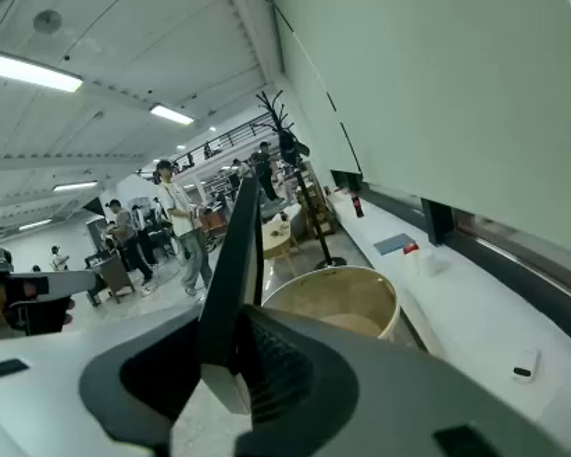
distance camera to the spot at (74, 39) (centimetres):
76
camera-to-spot at (46, 206) distance (centimetres):
291
the spot at (361, 154) depth estimate (centimetres):
157
the spot at (243, 234) → the spot at (74, 39) length (centimetres):
244
depth diff the spot at (252, 20) - the spot at (293, 309) (centimetres):
42
